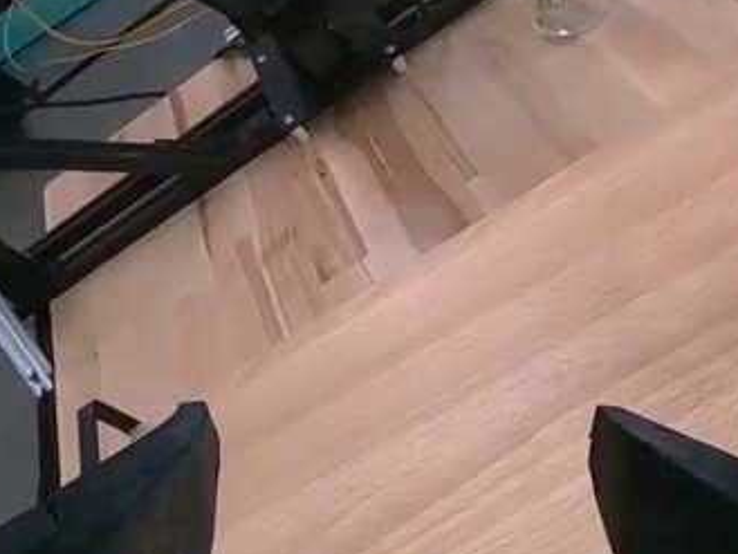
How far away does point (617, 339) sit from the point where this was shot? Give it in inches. 10.8 in
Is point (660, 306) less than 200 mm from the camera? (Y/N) N
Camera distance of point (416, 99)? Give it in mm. 618 mm
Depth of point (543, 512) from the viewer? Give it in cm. 25.3 cm
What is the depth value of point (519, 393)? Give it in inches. 11.0 in
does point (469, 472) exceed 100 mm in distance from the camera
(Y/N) Y
